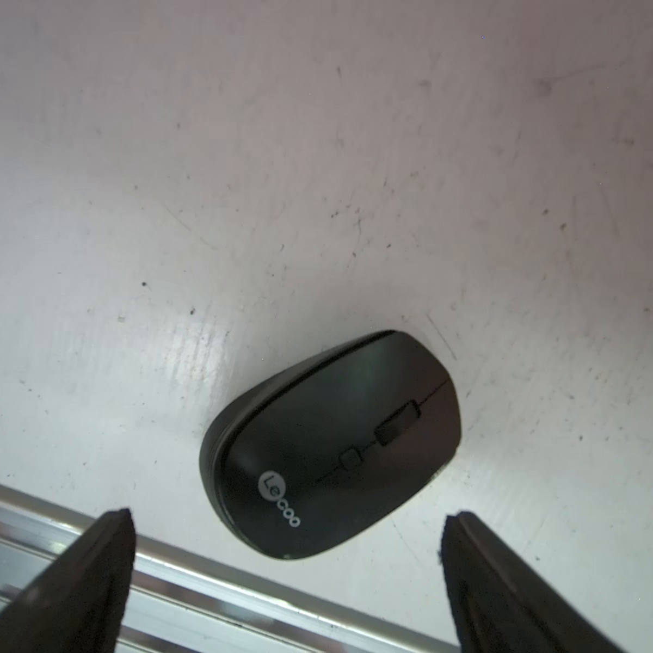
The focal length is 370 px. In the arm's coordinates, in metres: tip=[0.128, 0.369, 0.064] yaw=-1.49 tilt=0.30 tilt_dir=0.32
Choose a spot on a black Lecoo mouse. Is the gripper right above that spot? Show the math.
Black Lecoo mouse: pixel (334, 448)
Spot straight below the gripper: (306, 462)
Offset right in the picture: about 0.009 m
Offset up in the picture: about 0.005 m
Picture right, in the arm's axes = (cos(yaw), sin(yaw)) = (cos(-1.49), sin(-1.49)) = (0.081, -0.997)
Picture up, in the arm's axes = (-sin(yaw), cos(yaw)) = (0.997, 0.081)
Move = offset right * picture right + offset up * picture up = 0.009 * (0.081, -0.997) + 0.005 * (0.997, 0.081) = (0.006, -0.009) m
Target = tip + move = (0.128, 0.369) + (0.006, -0.009) = (0.134, 0.360) m
Length of the move = sqrt(0.006^2 + (-0.009)^2) = 0.011 m
Lined up (within 0.02 m)? 0.011 < 0.02, so yes
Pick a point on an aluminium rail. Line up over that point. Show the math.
Aluminium rail: pixel (186, 572)
Spot straight below the gripper: (306, 462)
Offset right in the picture: about -0.054 m
Offset up in the picture: about -0.064 m
Picture right, in the arm's axes = (cos(yaw), sin(yaw)) = (cos(-1.49), sin(-1.49)) = (0.081, -0.997)
Picture up, in the arm's axes = (-sin(yaw), cos(yaw)) = (0.997, 0.081)
Move = offset right * picture right + offset up * picture up = -0.054 * (0.081, -0.997) + (-0.064) * (0.997, 0.081) = (-0.068, 0.049) m
Target = tip + move = (0.128, 0.369) + (-0.068, 0.049) = (0.060, 0.418) m
Length of the move = sqrt((-0.068)^2 + 0.049^2) = 0.084 m
Lined up before moving (within 0.02 m)? 0.084 >= 0.02, so no
